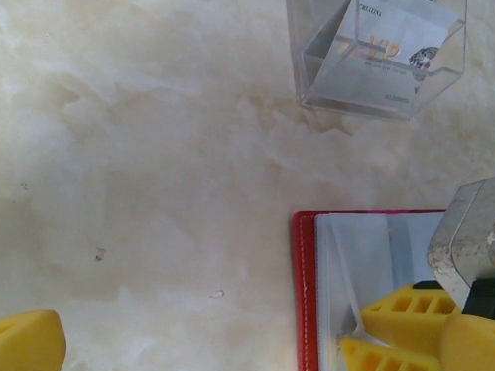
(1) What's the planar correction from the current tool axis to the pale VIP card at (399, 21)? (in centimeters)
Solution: Move the gripper 8.5 centimeters right and 6.2 centimeters up.
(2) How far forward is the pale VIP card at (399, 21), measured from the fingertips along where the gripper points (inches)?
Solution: It's 6.9 inches.
